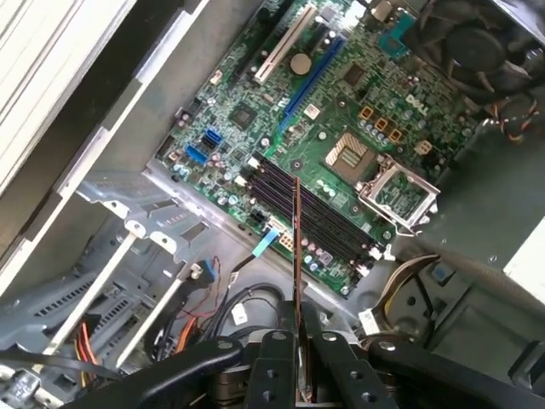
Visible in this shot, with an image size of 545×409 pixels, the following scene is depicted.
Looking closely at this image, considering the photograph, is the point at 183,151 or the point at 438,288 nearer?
the point at 183,151

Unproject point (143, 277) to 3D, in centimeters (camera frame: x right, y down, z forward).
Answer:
(-14.0, 7.5, 36.2)

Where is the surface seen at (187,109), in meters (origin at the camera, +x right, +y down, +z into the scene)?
(-0.082, -0.095, 0.323)

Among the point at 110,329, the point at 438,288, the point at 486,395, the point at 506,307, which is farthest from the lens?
the point at 438,288

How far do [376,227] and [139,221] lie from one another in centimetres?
23.9

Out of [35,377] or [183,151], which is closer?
[35,377]

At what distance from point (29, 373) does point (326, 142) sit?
0.297m

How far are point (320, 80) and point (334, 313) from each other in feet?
0.784

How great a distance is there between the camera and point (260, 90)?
1.092 ft

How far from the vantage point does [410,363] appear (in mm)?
95

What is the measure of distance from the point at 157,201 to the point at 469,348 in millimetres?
320

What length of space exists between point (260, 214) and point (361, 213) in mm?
105

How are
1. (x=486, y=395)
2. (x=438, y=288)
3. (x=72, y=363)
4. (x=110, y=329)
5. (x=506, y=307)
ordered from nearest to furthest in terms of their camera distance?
(x=486, y=395) < (x=72, y=363) < (x=110, y=329) < (x=506, y=307) < (x=438, y=288)

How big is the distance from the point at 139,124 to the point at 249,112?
0.360 ft

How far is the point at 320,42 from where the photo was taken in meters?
0.327

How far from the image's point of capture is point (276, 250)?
14.08 inches

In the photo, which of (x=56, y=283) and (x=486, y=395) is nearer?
(x=486, y=395)

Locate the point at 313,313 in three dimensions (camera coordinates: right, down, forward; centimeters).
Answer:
(1.8, 4.6, 14.7)

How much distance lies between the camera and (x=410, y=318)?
0.368m

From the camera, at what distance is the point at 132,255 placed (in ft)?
1.178

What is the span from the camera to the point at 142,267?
0.361 metres

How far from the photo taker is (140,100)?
0.245 metres

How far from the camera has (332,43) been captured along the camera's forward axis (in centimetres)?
32.7
